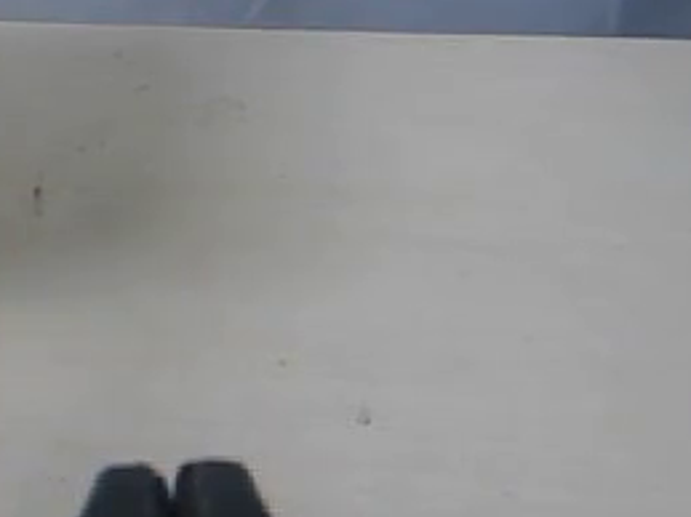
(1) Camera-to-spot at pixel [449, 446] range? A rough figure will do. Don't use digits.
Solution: seventeen inches
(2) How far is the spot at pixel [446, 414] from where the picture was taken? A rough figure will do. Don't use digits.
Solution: seventeen inches
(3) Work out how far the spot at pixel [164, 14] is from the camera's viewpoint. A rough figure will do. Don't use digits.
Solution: thirty-two inches
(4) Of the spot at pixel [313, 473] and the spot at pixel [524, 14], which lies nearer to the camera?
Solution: the spot at pixel [313, 473]
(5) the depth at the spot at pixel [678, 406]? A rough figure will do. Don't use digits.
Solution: eighteen inches
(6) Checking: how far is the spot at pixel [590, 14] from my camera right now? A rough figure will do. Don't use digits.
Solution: thirty-two inches
